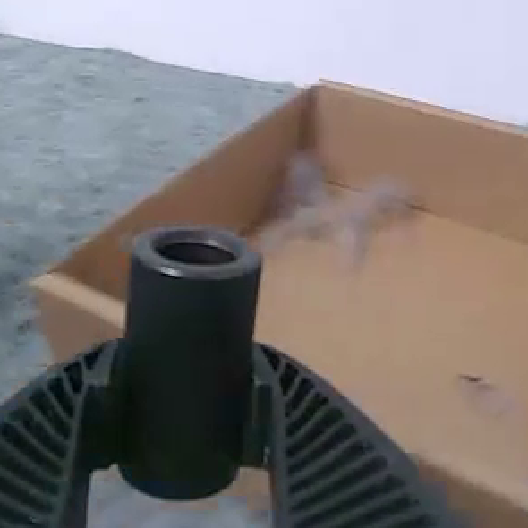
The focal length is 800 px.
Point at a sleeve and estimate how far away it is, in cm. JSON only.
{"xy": [192, 305], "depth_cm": 10.8}
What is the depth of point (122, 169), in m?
0.34
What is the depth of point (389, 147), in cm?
30.1
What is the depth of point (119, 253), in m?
0.24
